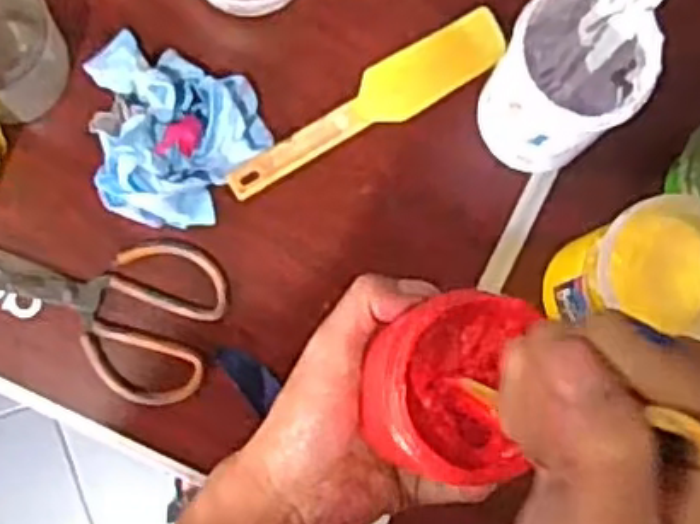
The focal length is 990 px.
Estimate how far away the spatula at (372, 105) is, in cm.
77.9
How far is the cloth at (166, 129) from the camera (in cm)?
73.3
